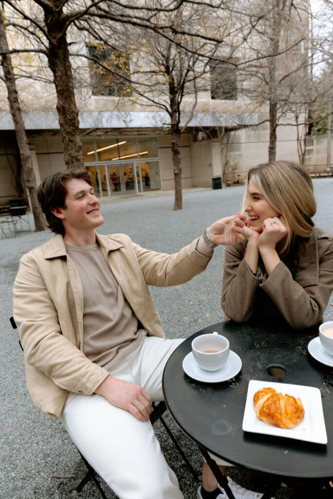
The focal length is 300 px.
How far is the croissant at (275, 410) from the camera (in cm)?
95.7
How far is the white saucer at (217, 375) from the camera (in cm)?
124.2
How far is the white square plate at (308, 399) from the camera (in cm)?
96.3
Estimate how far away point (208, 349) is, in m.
1.22
